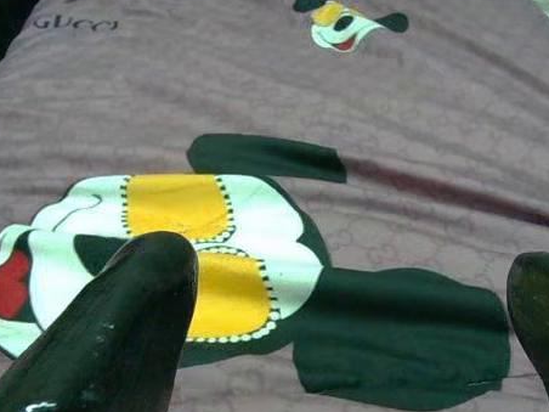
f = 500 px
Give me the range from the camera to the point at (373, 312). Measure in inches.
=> It's 9.2 in away.
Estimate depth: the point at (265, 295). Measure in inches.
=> Its depth is about 9.8 in.
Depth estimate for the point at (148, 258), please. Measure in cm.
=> The camera is 8.4 cm from the point at (148, 258).
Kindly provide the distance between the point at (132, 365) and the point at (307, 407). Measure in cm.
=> My estimate is 14.3 cm.
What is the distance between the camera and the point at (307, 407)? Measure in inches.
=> About 7.7 in.
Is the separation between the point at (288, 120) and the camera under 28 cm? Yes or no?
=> no
